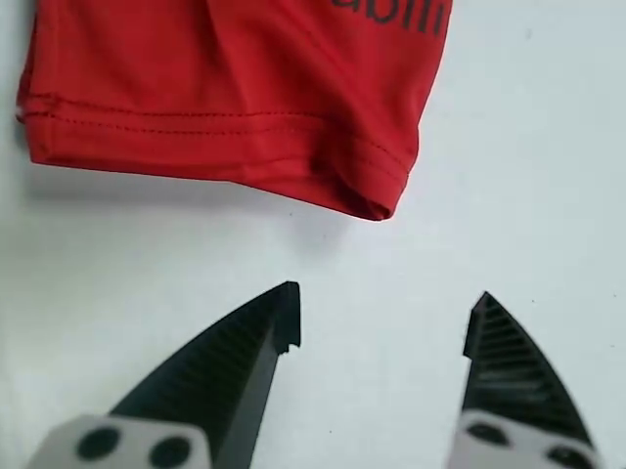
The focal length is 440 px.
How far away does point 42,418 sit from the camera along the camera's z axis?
0.551 feet

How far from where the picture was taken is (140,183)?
0.17 meters

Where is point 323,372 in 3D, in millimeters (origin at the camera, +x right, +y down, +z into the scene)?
(7, 65, 200)

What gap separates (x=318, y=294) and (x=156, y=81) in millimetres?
106

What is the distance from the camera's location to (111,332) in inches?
6.72

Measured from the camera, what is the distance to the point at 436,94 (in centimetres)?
19.7

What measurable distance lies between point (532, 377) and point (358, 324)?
11.3 centimetres

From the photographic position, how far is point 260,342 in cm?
10.6

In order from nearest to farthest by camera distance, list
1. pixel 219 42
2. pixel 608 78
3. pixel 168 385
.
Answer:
pixel 168 385 < pixel 219 42 < pixel 608 78

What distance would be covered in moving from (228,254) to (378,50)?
3.76 inches

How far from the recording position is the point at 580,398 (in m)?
0.25

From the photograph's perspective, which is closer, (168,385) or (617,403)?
(168,385)

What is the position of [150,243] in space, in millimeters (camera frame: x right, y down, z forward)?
(-60, 6, 170)

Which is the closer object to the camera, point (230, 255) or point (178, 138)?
point (178, 138)

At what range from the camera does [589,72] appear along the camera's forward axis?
0.22 m

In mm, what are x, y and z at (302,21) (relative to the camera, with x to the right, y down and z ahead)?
(-2, -68, 145)

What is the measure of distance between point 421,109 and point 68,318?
0.499ft

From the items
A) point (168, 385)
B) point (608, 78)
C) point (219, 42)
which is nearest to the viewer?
point (168, 385)

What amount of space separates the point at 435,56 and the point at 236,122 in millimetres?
76

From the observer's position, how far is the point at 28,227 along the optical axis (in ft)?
0.52

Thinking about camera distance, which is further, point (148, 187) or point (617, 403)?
point (617, 403)

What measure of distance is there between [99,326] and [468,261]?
164 mm

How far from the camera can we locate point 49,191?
15.8 centimetres
